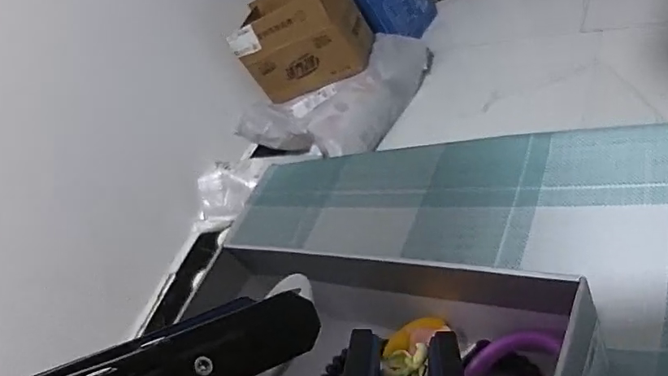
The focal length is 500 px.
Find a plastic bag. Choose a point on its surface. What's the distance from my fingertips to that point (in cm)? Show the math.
Where the fingertips would meet: pixel (408, 354), depth ≈ 12.9 cm
Plastic bag: pixel (353, 113), depth ≈ 103.9 cm
Forward = object depth - fingertip depth = 103.9 - 12.9 = 91.0 cm
Right of the fingertips ≈ -11.0 cm
Down from the fingertips ≈ -25.3 cm
Distance = √(forward² + right² + down²) = √(91.0² + (-11.0)² + (-25.3)²) = 95.1 cm
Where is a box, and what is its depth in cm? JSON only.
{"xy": [303, 36], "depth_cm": 103.1}
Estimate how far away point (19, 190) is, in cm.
74.9
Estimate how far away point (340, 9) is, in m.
1.043
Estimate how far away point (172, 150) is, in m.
1.033
